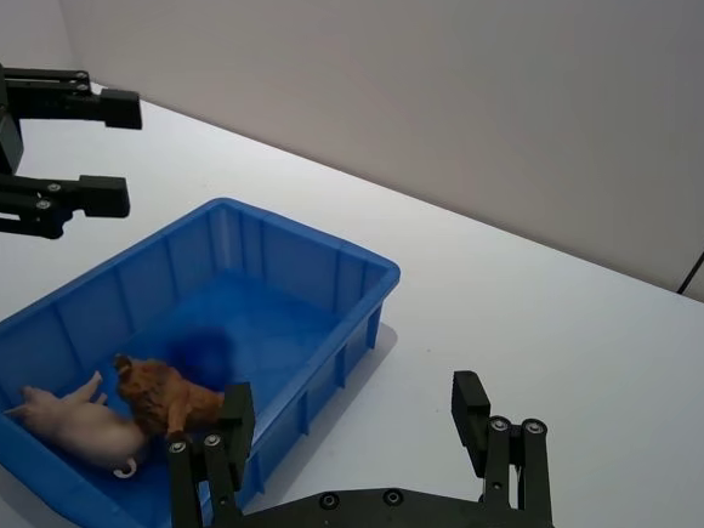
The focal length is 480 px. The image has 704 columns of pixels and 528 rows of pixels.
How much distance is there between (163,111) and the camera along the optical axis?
74.2 centimetres

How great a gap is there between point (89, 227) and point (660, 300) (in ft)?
1.901

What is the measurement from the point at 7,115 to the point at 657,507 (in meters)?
0.422

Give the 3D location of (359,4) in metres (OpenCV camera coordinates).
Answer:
(0.008, -0.284, 0.523)

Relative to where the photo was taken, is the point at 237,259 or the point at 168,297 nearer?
the point at 168,297

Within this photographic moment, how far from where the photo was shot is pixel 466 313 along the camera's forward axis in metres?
0.433

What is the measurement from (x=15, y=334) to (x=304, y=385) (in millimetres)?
179

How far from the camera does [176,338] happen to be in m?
0.372

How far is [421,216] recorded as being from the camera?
1.842ft

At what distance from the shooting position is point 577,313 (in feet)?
1.456

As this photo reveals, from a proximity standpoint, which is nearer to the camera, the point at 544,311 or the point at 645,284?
the point at 544,311

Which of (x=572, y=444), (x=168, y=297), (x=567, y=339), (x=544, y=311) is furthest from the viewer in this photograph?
(x=544, y=311)

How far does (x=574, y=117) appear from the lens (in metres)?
0.465

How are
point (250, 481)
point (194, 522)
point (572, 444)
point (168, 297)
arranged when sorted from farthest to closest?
point (168, 297), point (572, 444), point (250, 481), point (194, 522)

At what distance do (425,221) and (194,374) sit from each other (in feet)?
1.030

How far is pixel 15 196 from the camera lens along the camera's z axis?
0.190 m

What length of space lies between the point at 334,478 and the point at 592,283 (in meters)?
0.332

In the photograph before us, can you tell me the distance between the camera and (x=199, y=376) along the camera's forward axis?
34.7 cm

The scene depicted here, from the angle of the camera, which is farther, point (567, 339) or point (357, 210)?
point (357, 210)

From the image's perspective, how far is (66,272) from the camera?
1.429 ft

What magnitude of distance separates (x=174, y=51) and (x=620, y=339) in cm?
68.7

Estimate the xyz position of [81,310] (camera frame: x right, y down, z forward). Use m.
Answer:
(-0.184, 0.031, 0.318)

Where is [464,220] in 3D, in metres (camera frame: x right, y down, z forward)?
(0.130, -0.051, 0.561)
